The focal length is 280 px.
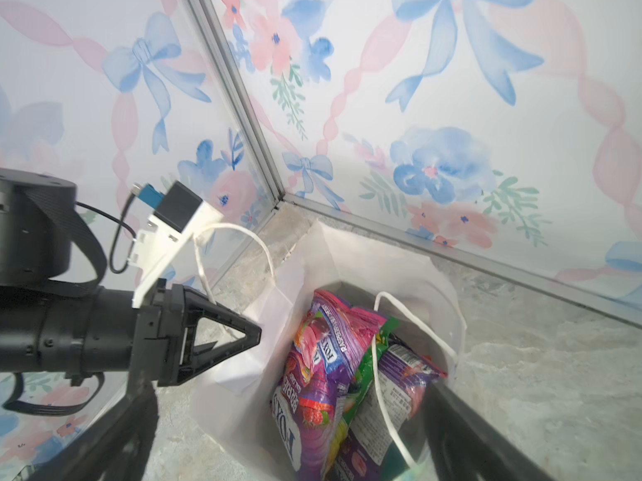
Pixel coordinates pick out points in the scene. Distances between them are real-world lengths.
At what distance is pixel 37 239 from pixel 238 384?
188 mm

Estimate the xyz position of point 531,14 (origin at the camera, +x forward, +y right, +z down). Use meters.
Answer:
(0.293, 0.200, -0.205)

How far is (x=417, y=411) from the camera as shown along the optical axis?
25.3 cm

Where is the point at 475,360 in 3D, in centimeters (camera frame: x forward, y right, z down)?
(42.7, 21.7, 16.1)

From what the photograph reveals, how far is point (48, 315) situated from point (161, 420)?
16.0 cm

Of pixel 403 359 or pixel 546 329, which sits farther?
pixel 546 329

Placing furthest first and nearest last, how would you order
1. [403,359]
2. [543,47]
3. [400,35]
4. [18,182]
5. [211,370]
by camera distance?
[400,35]
[543,47]
[403,359]
[211,370]
[18,182]

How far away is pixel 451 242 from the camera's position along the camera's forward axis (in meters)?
0.558

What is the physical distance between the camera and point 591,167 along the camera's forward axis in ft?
1.174

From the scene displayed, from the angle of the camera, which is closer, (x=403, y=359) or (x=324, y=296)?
(x=403, y=359)

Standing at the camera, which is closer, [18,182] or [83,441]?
[83,441]

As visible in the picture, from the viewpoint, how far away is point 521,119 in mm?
359

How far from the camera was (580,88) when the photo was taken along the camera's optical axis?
0.314 metres

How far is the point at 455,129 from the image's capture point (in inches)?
16.03

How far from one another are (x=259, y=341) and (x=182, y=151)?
0.432 meters

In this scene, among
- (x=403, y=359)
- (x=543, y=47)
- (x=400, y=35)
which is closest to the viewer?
(x=403, y=359)

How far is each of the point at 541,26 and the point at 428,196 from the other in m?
0.252

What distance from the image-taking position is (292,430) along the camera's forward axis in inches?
10.45

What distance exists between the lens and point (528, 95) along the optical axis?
0.339 m

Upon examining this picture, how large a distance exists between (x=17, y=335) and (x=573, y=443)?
546 millimetres

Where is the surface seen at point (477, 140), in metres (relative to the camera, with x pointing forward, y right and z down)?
(0.403, 0.208, -0.127)

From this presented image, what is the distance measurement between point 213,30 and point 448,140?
443 millimetres

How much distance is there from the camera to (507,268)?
50.8 centimetres
